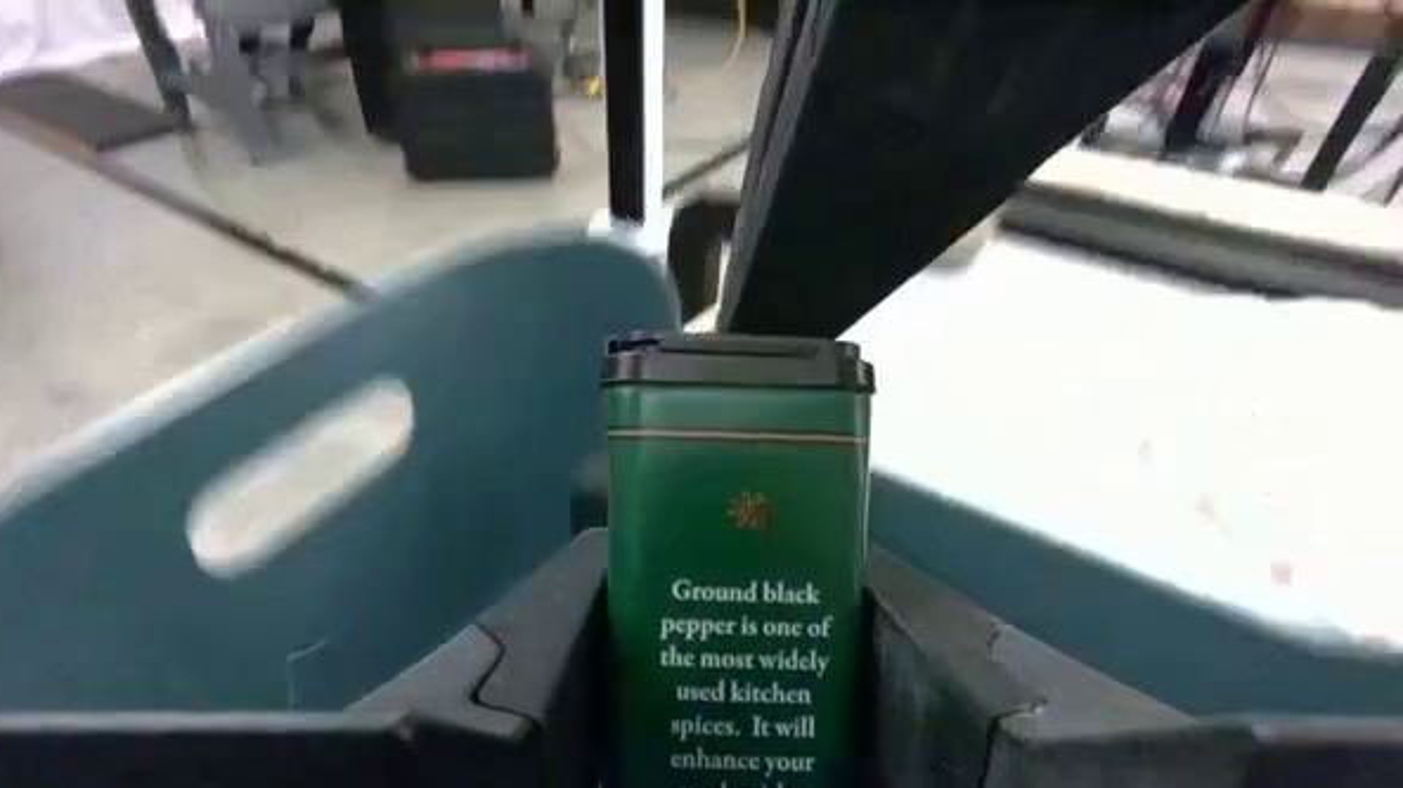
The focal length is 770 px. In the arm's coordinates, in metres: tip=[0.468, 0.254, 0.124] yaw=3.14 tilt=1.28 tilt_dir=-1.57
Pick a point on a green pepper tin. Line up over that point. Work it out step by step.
Green pepper tin: pixel (736, 592)
Going straight down, the gripper lands at: (721, 566)
Error right in the image: about -0.001 m
Error up in the image: about -0.022 m
Image right, in the arm's axes = (cos(yaw), sin(yaw)) = (cos(3.14), sin(3.14)) = (-1.000, 0.002)
Image up, in the arm's axes = (-sin(yaw), cos(yaw)) = (-0.002, -1.000)
Move = error right * image right + error up * image up = -0.001 * (-1.000, 0.002) + (-0.022) * (-0.002, -1.000) = (0.001, 0.022) m
Target = tip + move = (0.468, 0.254) + (0.001, 0.022) = (0.469, 0.276) m
Length of the move = sqrt(0.001^2 + 0.022^2) = 0.022 m
Lined up before moving (within 0.02 m)? 0.022 >= 0.02, so no
